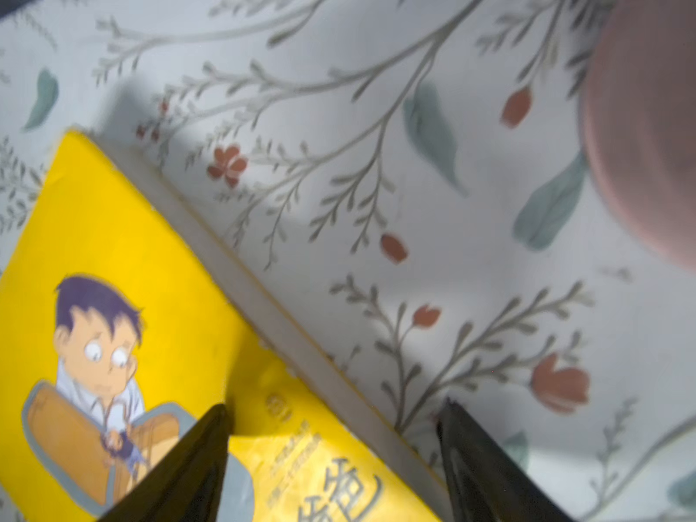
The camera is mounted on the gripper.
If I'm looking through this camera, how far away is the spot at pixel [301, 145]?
around 98mm

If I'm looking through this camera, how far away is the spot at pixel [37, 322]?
around 106mm

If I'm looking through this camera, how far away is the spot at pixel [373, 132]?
around 93mm

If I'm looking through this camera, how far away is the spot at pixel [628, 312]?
around 83mm

